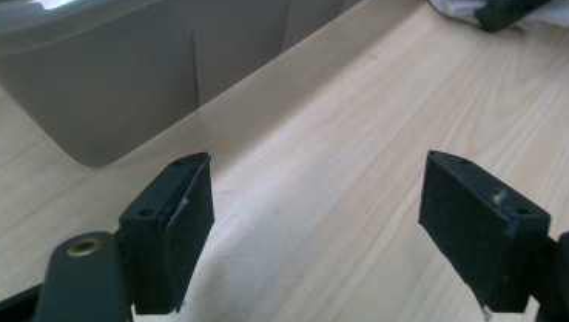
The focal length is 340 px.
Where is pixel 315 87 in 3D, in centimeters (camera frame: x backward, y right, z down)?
(-18.7, 1.7, -4.2)

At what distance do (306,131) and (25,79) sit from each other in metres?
0.114

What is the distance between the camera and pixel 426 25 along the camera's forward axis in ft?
0.766

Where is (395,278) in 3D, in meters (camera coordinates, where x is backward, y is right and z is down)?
(-0.137, 0.045, 0.048)

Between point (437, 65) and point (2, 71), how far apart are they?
0.707 feet

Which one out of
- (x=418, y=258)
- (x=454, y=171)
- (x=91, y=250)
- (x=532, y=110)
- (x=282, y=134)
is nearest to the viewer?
(x=91, y=250)

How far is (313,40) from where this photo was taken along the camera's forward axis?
206 millimetres

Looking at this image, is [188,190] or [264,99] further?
[264,99]

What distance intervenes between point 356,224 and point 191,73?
9.6cm

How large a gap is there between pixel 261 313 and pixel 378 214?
6.6cm

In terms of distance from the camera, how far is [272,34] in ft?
0.555

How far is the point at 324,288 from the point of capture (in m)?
0.132

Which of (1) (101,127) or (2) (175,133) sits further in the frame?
(2) (175,133)

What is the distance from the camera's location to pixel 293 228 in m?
0.142

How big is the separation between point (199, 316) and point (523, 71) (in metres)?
0.245

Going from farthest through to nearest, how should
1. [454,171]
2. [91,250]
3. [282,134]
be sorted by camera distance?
1. [282,134]
2. [454,171]
3. [91,250]

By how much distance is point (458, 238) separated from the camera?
84mm

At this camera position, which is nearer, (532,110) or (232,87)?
(232,87)

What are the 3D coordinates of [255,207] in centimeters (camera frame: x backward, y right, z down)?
(-14.5, -1.3, 2.0)

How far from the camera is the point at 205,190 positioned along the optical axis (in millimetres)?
96

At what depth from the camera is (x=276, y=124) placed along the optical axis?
0.169m

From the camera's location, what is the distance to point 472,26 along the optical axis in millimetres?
241

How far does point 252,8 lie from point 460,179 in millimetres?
107
